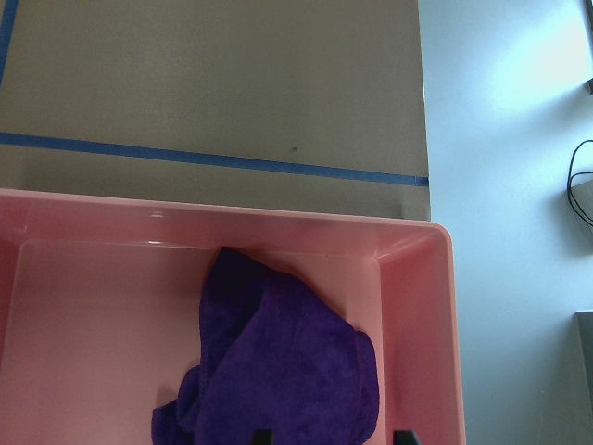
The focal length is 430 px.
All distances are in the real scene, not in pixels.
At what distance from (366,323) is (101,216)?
0.241 metres

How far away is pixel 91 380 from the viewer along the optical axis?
1.069 feet

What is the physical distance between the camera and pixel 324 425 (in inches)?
12.88

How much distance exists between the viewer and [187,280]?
361mm

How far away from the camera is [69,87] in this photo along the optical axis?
37.5 centimetres

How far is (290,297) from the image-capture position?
0.342m

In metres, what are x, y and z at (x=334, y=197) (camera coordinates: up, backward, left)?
(0.022, -0.414, -0.035)

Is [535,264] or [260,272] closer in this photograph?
[260,272]

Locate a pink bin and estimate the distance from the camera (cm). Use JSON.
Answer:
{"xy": [407, 278], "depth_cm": 36.2}

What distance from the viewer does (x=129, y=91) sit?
387 millimetres

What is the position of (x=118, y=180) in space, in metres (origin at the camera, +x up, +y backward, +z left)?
(0.035, -0.367, 0.154)

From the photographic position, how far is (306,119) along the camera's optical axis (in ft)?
1.397

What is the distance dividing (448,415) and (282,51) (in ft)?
1.177

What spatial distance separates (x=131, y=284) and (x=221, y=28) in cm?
26.1

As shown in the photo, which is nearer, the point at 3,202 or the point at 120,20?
the point at 3,202

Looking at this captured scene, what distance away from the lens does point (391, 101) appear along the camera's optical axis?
45.5 cm

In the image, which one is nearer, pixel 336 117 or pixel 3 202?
pixel 3 202

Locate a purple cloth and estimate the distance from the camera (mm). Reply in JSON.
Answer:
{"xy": [279, 362], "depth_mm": 321}

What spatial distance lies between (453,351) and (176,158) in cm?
27.7
